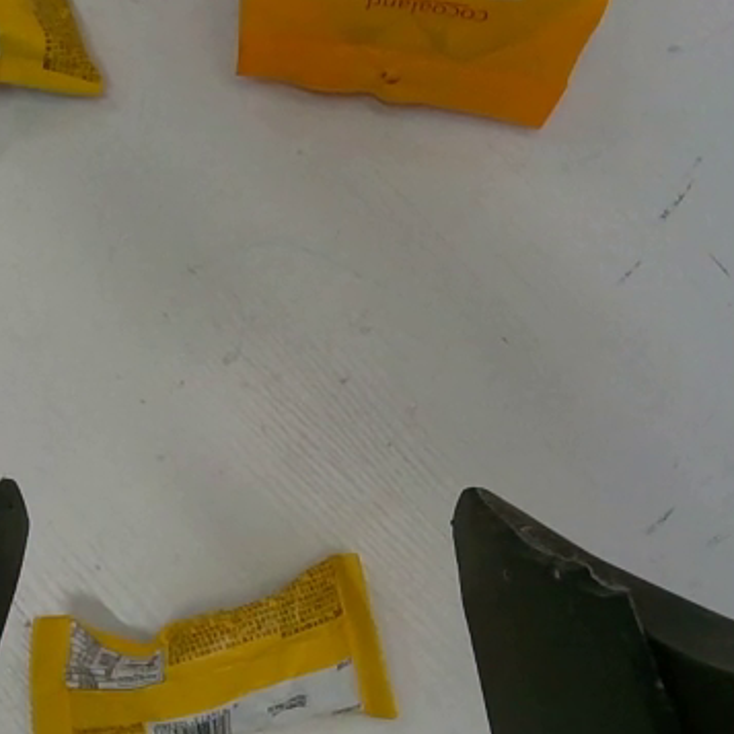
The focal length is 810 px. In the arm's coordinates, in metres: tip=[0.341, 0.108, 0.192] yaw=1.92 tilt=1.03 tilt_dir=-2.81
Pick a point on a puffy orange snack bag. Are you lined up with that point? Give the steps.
Puffy orange snack bag: pixel (469, 13)
Where the gripper would land if lowered vertically: (238, 520)
Offset right in the picture ~ 0.079 m
Offset up in the picture ~ 0.178 m
Picture right, in the arm's axes = (cos(yaw), sin(yaw)) = (cos(1.92), sin(1.92)) = (-0.342, 0.940)
Picture up, in the arm's axes = (-sin(yaw), cos(yaw)) = (-0.940, -0.342)
Move = offset right * picture right + offset up * picture up = 0.079 * (-0.342, 0.940) + 0.178 * (-0.940, -0.342) = (-0.194, 0.013) m
New position = tip + move = (0.341, 0.108) + (-0.194, 0.013) = (0.147, 0.121) m
Length of the move = sqrt((-0.194)**2 + 0.013**2) = 0.194 m
Lined up (within 0.02 m)? 0.194 >= 0.02, so no
